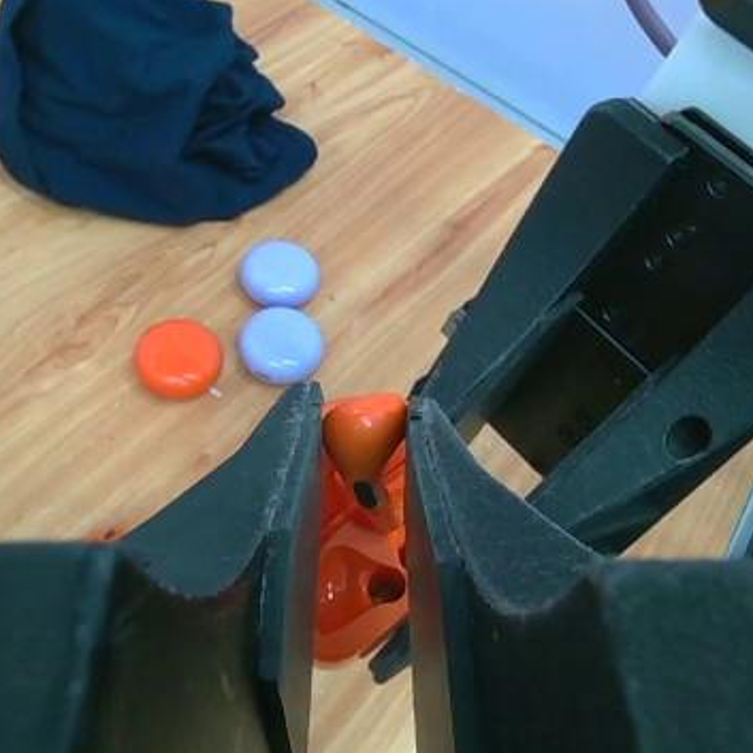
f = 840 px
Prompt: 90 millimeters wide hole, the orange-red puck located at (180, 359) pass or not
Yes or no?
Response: Yes

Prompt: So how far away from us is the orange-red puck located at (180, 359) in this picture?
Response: About 46 centimeters

